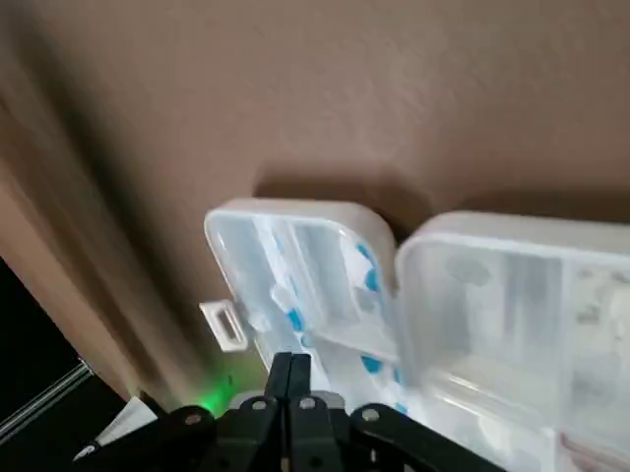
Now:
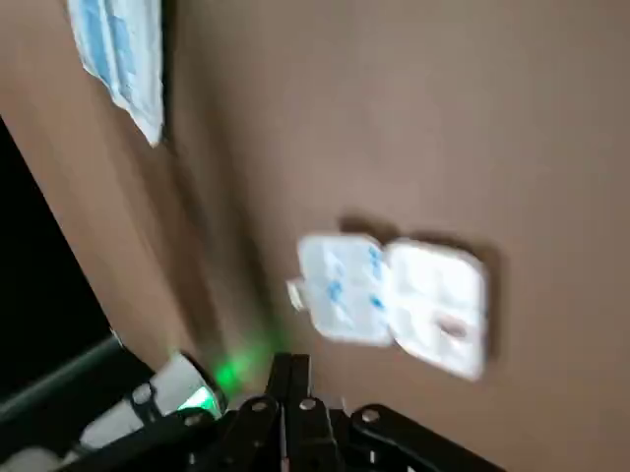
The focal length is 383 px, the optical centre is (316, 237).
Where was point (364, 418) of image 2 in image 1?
on the gripper
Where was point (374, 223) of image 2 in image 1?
[355, 179]
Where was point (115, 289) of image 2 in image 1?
[60, 316]
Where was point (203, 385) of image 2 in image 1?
hidden
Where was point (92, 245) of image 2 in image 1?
[19, 265]
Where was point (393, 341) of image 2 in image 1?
hidden
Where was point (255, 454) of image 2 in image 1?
on the gripper
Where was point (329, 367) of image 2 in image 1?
hidden
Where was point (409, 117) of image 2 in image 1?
out of view
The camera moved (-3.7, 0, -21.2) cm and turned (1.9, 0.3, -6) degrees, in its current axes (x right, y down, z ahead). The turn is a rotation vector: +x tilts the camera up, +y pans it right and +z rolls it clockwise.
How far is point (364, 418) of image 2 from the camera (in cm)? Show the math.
Same point in image 1: it moves with the camera, so can't triangulate
Depth by eye ~ 10.1 cm
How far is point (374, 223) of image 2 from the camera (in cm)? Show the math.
Same point in image 1: (355, 179)
Lens distortion: small
Without the rotation = (355, 179) rotated by (-1.9, -0.3, 6) degrees = (358, 196)
Parallax in y = 196 - 223 = -27 px
Pixels from centre = 196 - 237 = -41 px
Depth = (focal length * move down - pixels from centre * move ahead) / parallax = (383 * 0 - (-41) * (-21.2)) / (-27) = (0 - 869.2) / (-27) = -869.2 / (-27) = 32.2 cm
